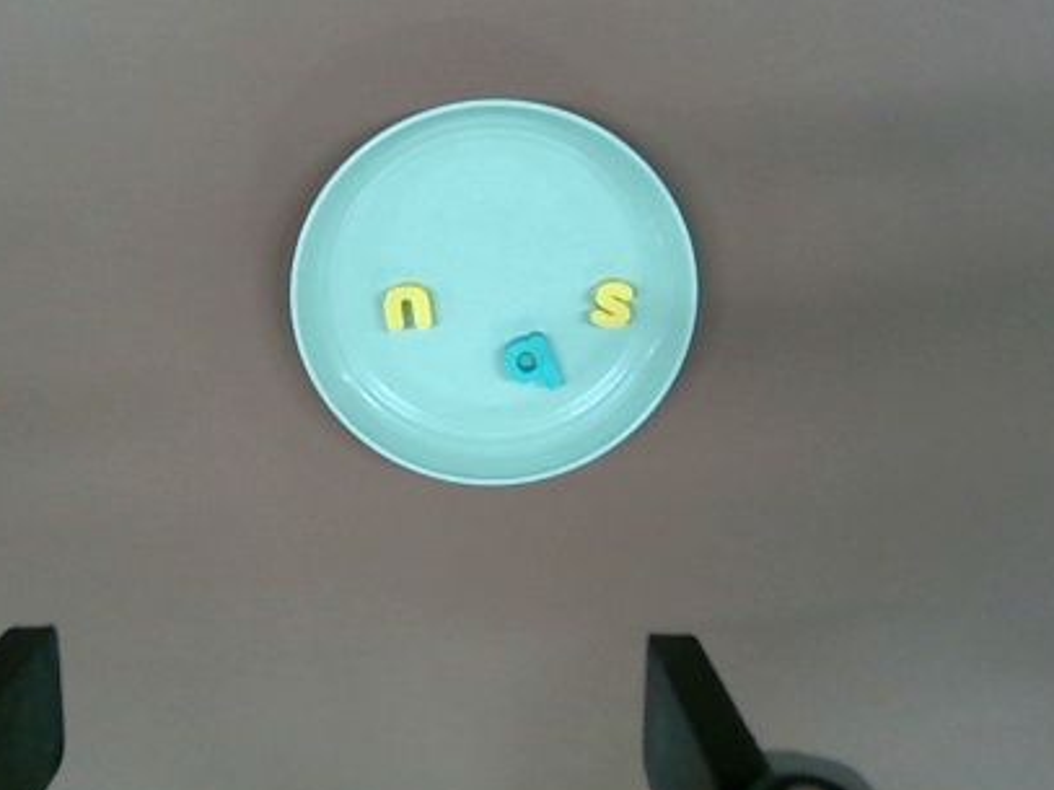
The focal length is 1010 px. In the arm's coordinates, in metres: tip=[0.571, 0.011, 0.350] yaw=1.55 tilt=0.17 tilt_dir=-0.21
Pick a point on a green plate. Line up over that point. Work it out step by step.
Green plate: at (477, 185)
Where the gripper would land: (421, 213)
Error right in the image ≈ 0.028 m
Error up in the image ≈ 0.014 m
Image right, in the arm's axes = (cos(yaw), sin(yaw)) = (cos(1.55), sin(1.55)) = (0.021, 1.000)
Image up, in the arm's axes = (-sin(yaw), cos(yaw)) = (-1.000, 0.021)
Move = error right × image right + error up × image up = 0.028 × (0.021, 1.000) + 0.014 × (-1.000, 0.021) = (-0.013, 0.028) m
Target = tip + move = (0.571, 0.011) + (-0.013, 0.028) = (0.558, 0.039) m
Distance to move = √((-0.013)² + 0.028²) = 0.031 m
Already lined up (within 0.02 m)? 0.031 ≥ 0.02, so no
